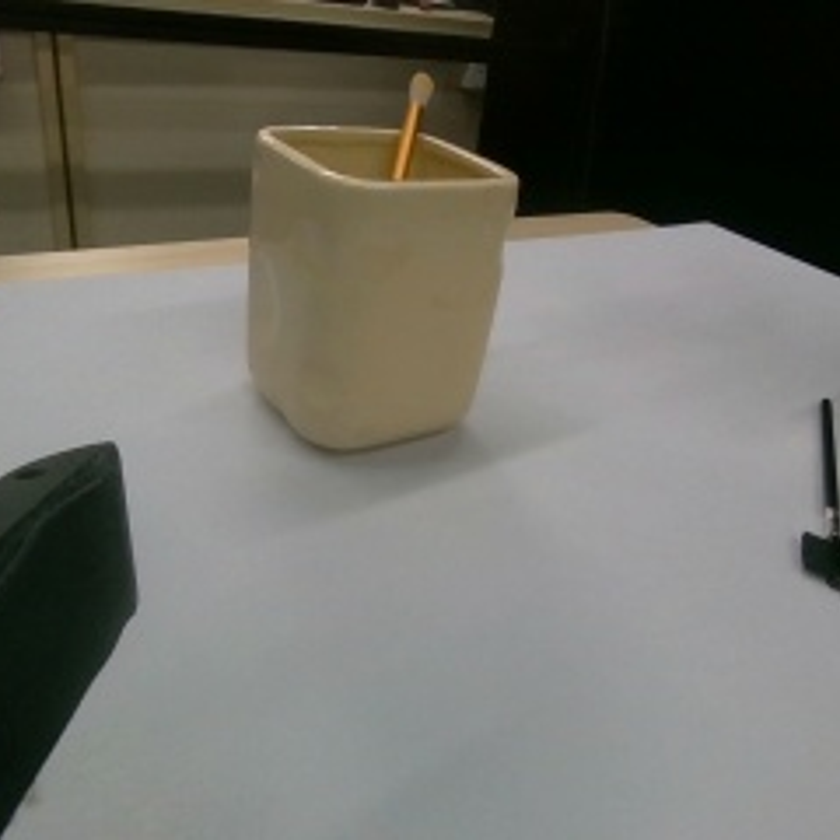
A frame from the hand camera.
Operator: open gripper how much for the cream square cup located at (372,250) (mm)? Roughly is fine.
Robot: 96 millimeters
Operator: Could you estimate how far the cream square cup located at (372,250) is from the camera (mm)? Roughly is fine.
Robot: 253 millimeters
